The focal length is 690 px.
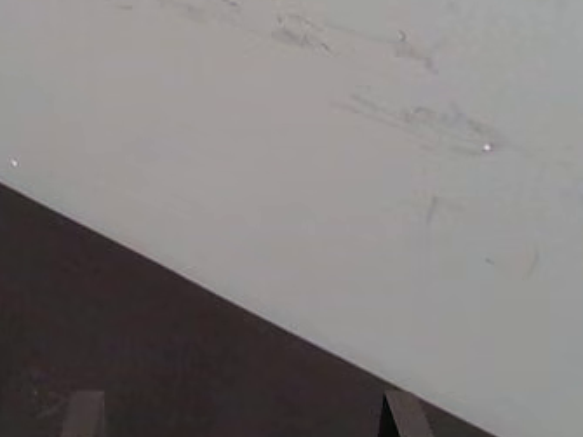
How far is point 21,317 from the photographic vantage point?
344 millimetres

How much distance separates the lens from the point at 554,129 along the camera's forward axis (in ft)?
1.232

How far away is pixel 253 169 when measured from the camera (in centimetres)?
41.1

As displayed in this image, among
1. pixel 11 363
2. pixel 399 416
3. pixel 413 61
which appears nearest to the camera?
pixel 399 416

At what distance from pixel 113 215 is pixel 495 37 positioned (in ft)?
0.815

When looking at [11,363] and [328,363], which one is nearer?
[11,363]

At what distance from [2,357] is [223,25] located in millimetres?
213

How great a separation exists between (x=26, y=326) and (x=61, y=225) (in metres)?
0.105

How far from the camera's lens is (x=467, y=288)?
0.416 meters

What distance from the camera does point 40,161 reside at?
1.421ft

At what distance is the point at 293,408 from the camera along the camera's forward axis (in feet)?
1.225

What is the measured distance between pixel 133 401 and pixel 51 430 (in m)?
0.046

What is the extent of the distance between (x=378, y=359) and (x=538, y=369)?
3.69 inches

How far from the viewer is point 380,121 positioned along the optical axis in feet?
1.274

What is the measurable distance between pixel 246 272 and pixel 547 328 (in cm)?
18.1

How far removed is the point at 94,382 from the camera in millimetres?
328

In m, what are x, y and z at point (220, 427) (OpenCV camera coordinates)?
(-0.036, 0.103, 0.339)

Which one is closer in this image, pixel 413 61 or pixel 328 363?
pixel 413 61

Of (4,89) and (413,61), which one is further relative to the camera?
(4,89)

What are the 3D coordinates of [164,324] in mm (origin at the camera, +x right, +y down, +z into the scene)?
(-73, 61, 389)

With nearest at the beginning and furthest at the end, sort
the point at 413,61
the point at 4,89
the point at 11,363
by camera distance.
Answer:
the point at 11,363, the point at 413,61, the point at 4,89

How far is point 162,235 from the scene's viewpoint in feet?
1.429

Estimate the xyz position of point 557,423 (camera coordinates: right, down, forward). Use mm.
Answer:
(161, 126, 438)
